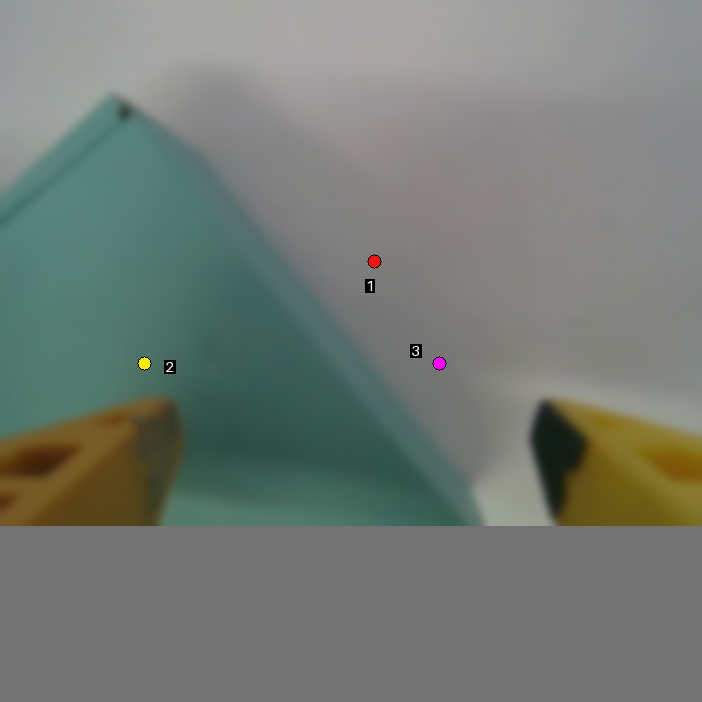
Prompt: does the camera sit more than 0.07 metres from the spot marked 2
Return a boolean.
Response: True

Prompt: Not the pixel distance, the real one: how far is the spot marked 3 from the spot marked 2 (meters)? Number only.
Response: 0.088

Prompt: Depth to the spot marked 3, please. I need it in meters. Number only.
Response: 0.140

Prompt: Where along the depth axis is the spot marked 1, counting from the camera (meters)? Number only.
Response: 0.144

